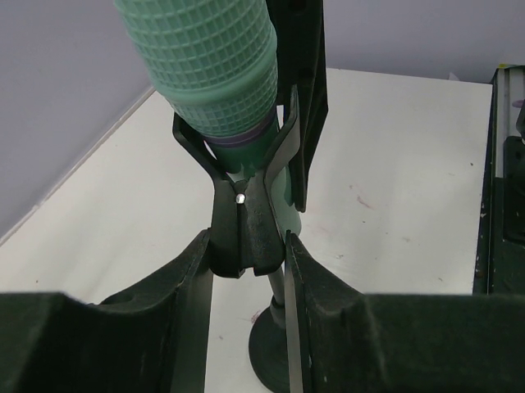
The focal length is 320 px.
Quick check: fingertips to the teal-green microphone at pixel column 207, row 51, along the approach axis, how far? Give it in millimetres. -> about 5 millimetres
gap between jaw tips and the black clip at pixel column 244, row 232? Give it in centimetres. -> about 2.5 centimetres
